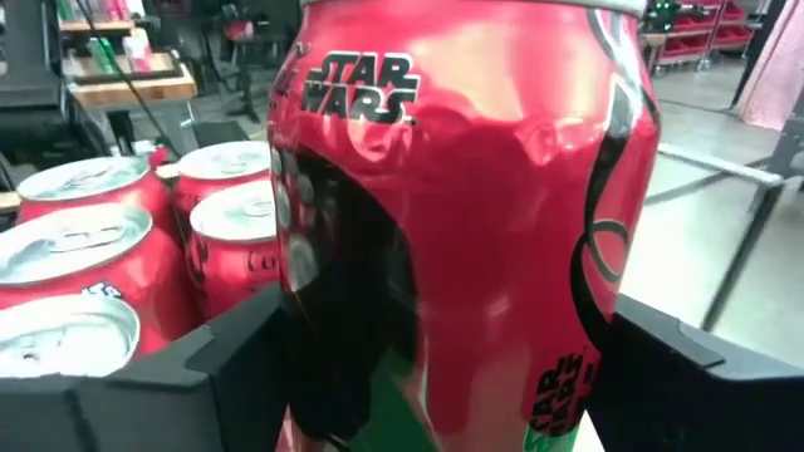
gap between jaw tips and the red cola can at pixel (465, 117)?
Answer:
2.5in
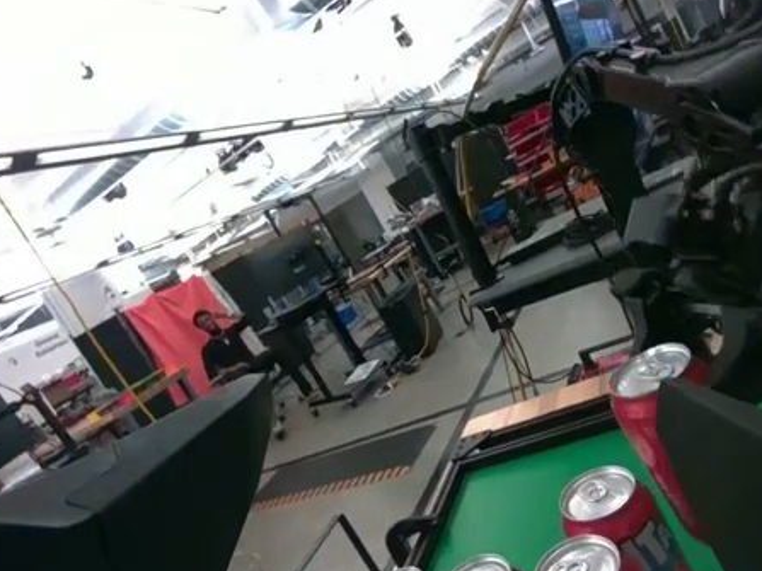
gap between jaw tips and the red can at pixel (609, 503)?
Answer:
11.6in
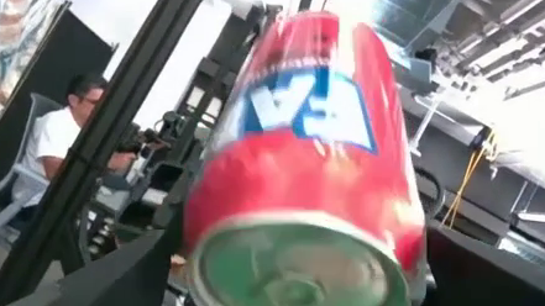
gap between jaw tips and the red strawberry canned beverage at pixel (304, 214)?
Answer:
1.0in
